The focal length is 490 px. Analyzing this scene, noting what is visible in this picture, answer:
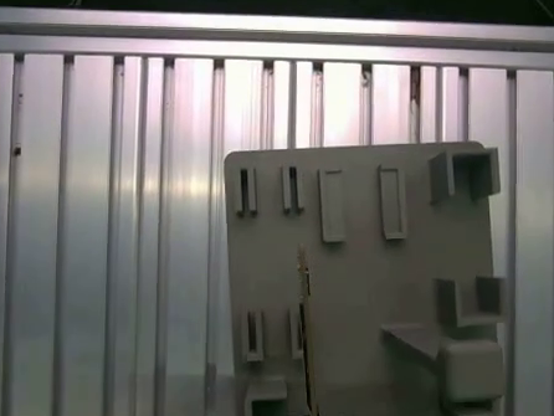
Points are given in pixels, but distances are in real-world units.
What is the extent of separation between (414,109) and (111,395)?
33.3 centimetres

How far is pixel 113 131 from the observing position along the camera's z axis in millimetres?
400

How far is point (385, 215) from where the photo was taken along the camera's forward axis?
1.232 feet

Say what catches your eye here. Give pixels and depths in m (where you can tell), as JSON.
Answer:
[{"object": "ram", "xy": [308, 318]}, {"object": "fixture plate", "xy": [363, 282], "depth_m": 0.377}]

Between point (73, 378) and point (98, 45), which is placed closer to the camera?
point (73, 378)

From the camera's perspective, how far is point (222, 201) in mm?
393

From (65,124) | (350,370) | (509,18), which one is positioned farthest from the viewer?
(509,18)

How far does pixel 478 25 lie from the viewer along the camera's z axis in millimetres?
410

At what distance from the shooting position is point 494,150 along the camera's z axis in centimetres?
35.3

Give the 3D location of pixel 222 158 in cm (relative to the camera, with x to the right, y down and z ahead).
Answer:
(-4.3, -3.9, 39.7)

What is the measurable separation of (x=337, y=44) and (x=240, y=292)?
0.215 metres

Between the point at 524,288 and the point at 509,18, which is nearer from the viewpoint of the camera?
the point at 524,288

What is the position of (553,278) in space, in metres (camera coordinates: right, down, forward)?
(0.224, 0.057, 0.389)

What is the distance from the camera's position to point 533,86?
0.407m

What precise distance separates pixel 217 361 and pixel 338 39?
0.907 feet

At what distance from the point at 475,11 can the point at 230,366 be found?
121.2 cm

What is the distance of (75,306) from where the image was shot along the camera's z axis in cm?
38.0

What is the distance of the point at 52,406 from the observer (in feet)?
1.217
